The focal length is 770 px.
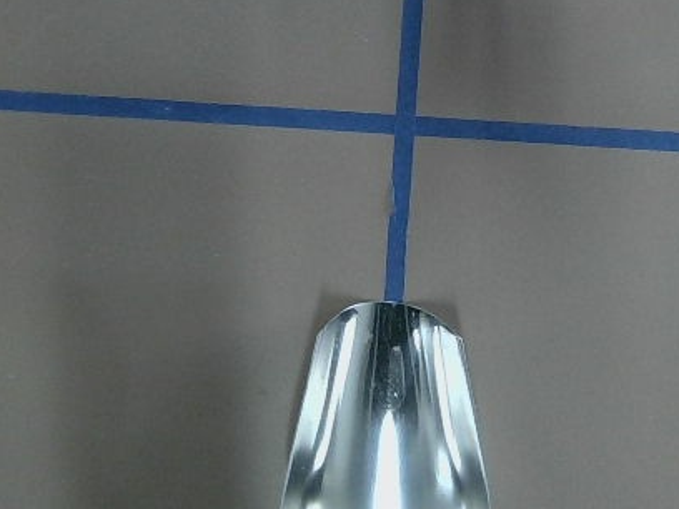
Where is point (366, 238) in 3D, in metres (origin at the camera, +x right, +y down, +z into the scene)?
(0.014, -0.008, 0.387)

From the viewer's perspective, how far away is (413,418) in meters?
0.368

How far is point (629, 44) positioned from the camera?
38.1cm

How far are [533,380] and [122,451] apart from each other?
209mm

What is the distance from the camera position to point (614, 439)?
393 millimetres

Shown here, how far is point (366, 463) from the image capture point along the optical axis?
1.203 feet

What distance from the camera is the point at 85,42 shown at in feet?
1.248

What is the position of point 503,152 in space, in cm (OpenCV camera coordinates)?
(8.3, -5.2, 38.4)

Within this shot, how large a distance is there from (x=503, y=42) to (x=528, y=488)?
0.227m

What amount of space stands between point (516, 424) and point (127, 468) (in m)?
0.197

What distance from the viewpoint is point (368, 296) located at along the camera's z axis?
389mm

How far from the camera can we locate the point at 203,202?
38.6 cm

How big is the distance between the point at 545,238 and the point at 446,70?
0.099m

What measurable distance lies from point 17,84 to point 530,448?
31.5 cm

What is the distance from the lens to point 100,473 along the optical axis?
394mm

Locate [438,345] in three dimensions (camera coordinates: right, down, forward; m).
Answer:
(0.048, 0.044, 0.374)

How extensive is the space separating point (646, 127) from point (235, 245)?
21.7 centimetres

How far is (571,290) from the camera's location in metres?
0.389
